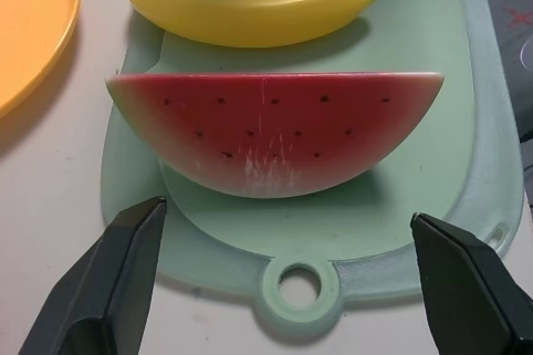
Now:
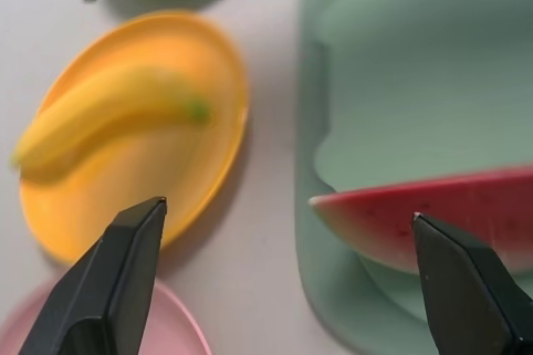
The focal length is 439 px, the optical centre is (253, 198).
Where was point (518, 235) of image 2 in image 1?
[303, 149]
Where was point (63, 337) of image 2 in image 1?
on the gripper
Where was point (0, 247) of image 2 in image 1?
out of view
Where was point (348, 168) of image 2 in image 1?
hidden
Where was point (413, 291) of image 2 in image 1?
[210, 213]
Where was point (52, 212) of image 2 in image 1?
out of view
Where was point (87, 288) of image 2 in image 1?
on the gripper
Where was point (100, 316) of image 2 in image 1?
on the gripper
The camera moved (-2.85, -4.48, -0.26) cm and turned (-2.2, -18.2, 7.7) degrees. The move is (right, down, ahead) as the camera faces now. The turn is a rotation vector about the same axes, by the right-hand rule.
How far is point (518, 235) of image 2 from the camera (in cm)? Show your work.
Match in image 1: (303, 149)
Lens distortion: small
Corrected for the turn = (303, 149) rotated by (2.2, 18.2, -7.7) degrees = (446, 110)
Shift in y = 110 - 235 = -125 px
Pixels from centre = 110 - 198 = -88 px
Depth = (focal length * move down - pixels from centre * move ahead) / shift = (439 * (-4.48) - (-88) * (-0.26)) / (-125) = (-1966.72 - 22.88) / (-125) = -1989.6 / (-125) = 15.9 cm
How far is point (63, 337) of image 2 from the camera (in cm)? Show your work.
Match in image 1: it moves with the camera, so can't triangulate
Depth ≈ 7.3 cm
